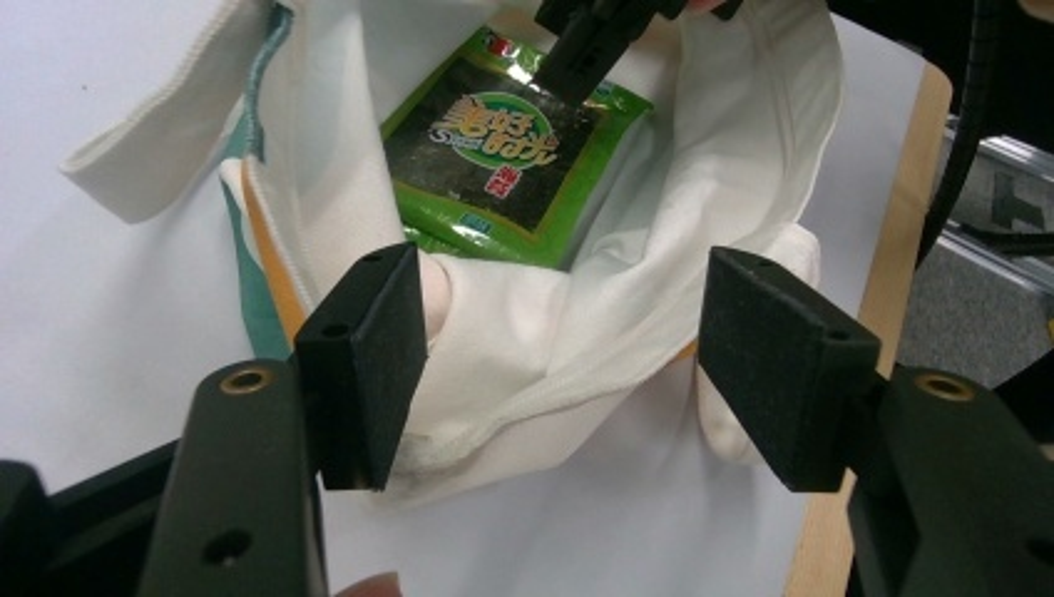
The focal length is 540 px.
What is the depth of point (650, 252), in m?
0.189
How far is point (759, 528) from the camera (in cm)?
20.5
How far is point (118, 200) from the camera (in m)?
0.153
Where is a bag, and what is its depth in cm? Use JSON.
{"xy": [550, 339], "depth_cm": 18.3}
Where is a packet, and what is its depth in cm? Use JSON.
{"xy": [503, 155], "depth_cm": 24.5}
